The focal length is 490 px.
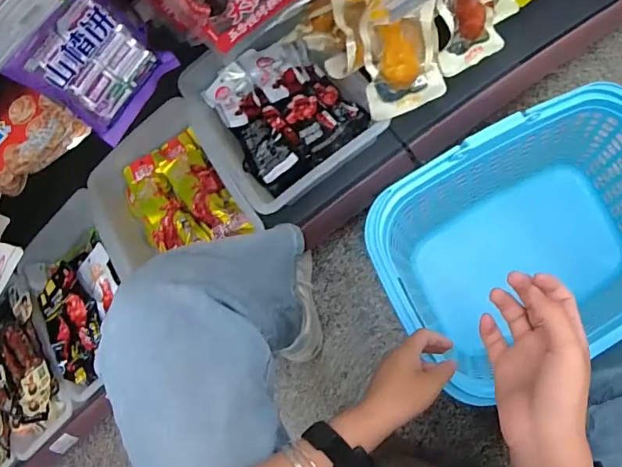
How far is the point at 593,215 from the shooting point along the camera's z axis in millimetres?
740

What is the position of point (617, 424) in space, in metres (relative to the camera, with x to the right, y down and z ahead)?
(0.257, 0.164, 0.330)

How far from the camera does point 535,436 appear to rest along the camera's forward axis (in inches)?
10.63

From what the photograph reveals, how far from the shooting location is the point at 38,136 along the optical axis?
1.523 ft

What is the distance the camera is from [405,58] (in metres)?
0.601

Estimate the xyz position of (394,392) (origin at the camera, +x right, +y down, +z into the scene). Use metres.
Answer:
(0.072, 0.142, 0.411)

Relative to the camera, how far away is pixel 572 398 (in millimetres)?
260

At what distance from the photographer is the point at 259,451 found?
15.74 inches

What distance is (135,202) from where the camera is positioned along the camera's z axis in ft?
2.711

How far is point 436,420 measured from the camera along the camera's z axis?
2.525 ft

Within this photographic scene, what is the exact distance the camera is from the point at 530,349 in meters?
0.322
